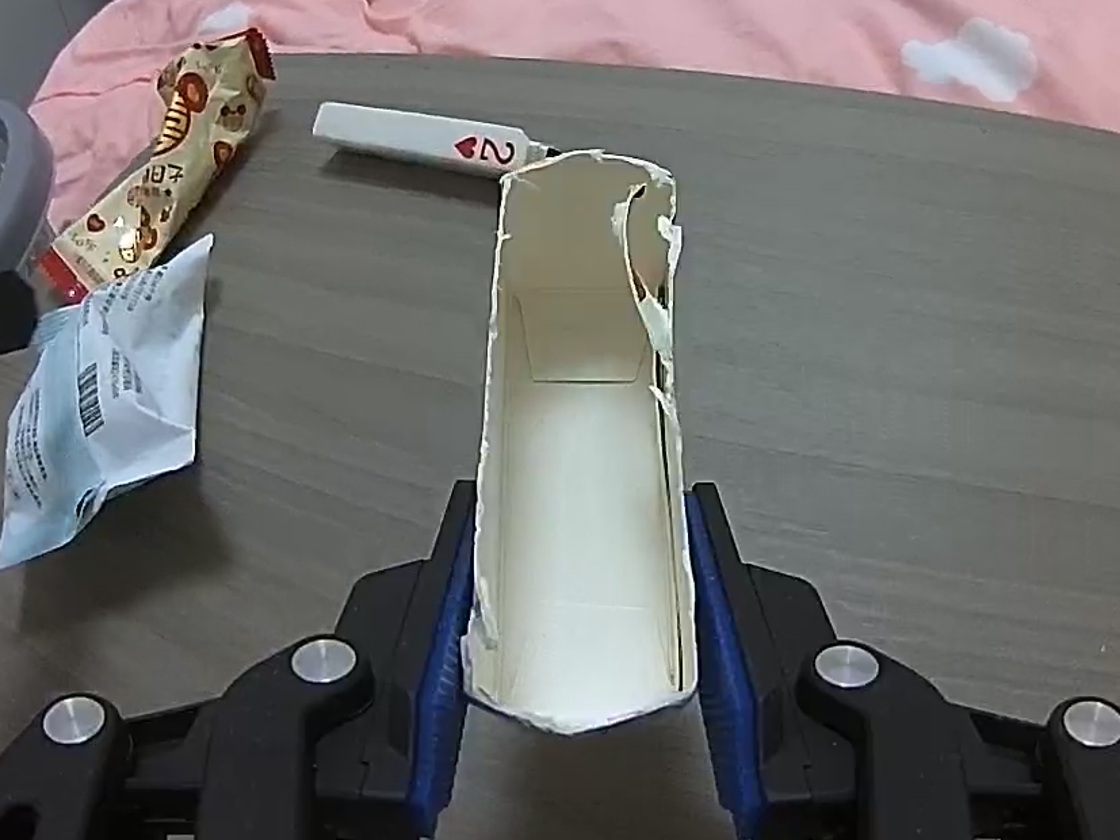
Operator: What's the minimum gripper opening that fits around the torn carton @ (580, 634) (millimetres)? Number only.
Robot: 25
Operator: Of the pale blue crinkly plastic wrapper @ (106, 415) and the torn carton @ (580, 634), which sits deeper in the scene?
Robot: pale blue crinkly plastic wrapper
